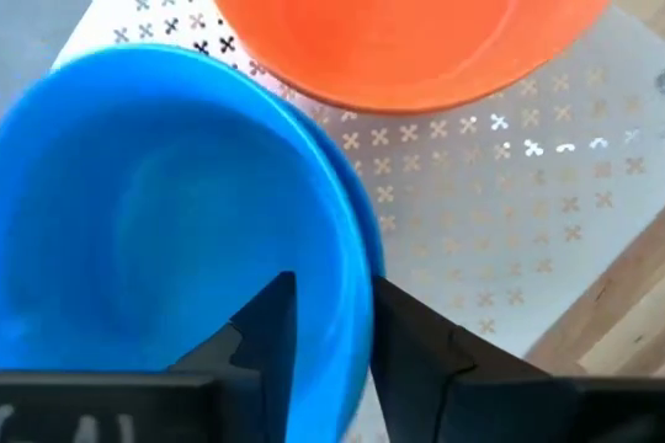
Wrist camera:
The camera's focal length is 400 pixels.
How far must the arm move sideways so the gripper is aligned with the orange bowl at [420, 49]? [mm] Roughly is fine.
right 34 mm
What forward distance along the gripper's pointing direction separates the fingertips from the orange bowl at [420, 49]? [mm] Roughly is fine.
63 mm
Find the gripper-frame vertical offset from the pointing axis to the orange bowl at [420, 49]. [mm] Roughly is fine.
up 66 mm
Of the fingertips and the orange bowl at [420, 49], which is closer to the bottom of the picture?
the fingertips
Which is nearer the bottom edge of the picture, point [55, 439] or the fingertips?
point [55, 439]
